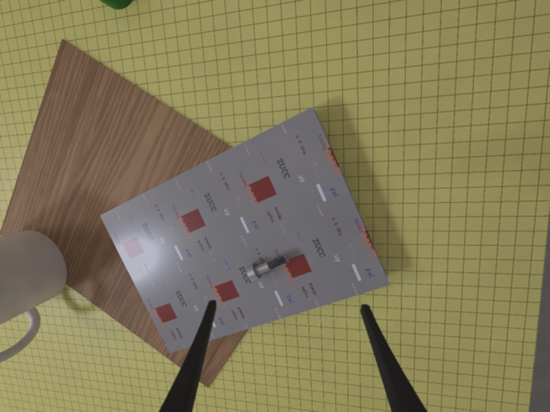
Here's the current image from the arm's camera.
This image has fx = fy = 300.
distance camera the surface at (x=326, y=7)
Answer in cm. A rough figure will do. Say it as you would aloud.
twenty-five centimetres
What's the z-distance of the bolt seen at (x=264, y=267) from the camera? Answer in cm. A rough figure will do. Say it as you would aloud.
twenty-six centimetres
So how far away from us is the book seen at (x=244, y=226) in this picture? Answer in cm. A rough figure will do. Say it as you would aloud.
twenty-seven centimetres
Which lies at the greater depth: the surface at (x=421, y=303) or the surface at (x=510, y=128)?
the surface at (x=421, y=303)
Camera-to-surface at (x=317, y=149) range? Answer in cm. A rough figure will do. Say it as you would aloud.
twenty-five centimetres
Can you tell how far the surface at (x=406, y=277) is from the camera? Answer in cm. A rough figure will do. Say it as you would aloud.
twenty-seven centimetres
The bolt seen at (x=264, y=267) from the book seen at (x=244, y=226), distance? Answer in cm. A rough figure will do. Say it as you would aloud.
four centimetres
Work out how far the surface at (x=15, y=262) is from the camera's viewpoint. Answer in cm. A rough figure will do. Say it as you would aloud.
thirty-one centimetres
